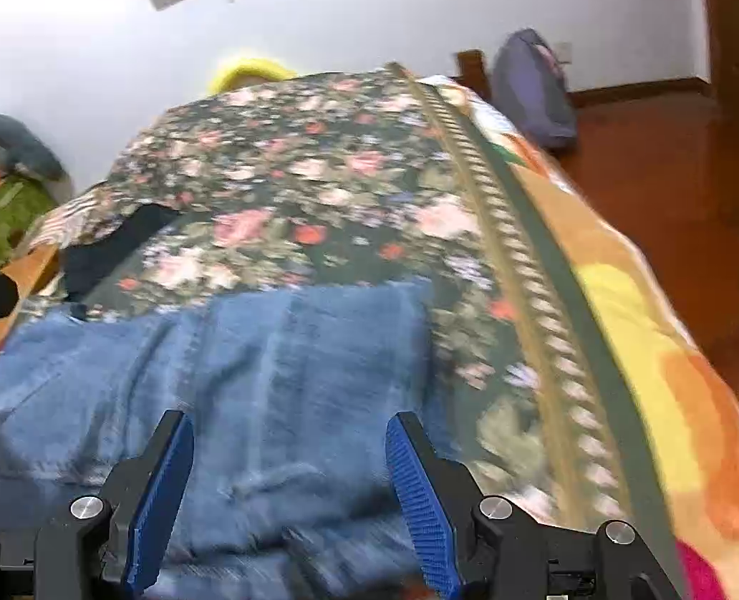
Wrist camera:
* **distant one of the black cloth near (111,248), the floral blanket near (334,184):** The black cloth
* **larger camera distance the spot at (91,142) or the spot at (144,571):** The spot at (91,142)
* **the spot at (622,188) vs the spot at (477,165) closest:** The spot at (477,165)
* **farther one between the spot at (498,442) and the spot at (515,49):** The spot at (515,49)
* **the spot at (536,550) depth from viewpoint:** 6.6 cm
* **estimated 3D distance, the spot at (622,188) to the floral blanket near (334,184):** 118.7 cm
